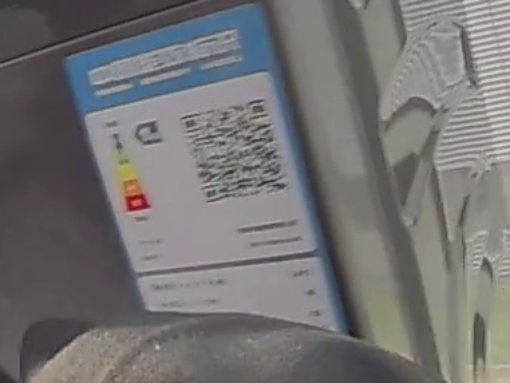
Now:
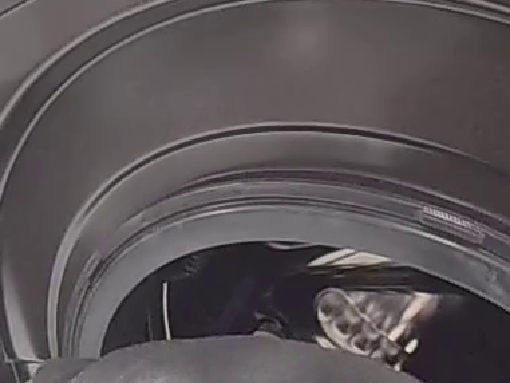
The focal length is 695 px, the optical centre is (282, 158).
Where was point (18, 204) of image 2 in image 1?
out of view
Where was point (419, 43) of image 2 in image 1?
out of view
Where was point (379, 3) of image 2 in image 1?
out of view
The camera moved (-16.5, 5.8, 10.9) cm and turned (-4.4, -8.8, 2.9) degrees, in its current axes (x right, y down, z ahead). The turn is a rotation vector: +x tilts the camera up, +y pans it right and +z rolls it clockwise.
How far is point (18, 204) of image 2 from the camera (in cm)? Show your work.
Match in image 1: out of view, so can't triangulate
Depth ≈ 31.3 cm
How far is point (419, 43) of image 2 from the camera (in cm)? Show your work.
Match in image 1: out of view, so can't triangulate
Depth ≈ 19.1 cm
